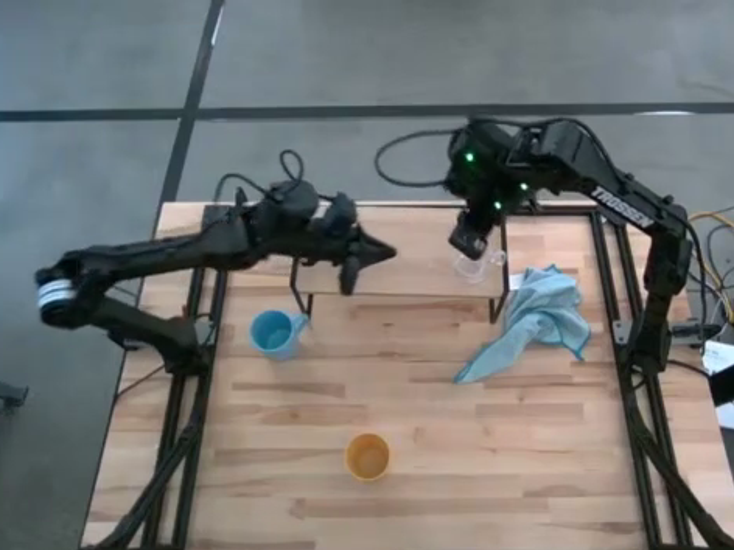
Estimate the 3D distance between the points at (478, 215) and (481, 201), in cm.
2.5
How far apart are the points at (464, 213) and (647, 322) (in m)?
0.38
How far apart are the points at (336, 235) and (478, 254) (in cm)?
21.5
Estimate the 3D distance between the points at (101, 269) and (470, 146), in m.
0.51
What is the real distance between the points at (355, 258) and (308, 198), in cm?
11.1
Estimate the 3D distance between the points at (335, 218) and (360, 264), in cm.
8.0
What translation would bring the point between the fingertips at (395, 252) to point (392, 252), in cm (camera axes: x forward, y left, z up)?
-1.0, 0.5, -0.1
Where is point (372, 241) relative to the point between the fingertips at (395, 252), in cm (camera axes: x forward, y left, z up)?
-1.6, 3.8, 1.7
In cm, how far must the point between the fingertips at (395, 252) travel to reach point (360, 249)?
7.9
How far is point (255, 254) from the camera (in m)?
0.72
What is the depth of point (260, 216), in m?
0.73
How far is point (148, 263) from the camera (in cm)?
67.5
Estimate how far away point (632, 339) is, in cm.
90.2
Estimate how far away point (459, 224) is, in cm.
72.3
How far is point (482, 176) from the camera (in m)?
0.73
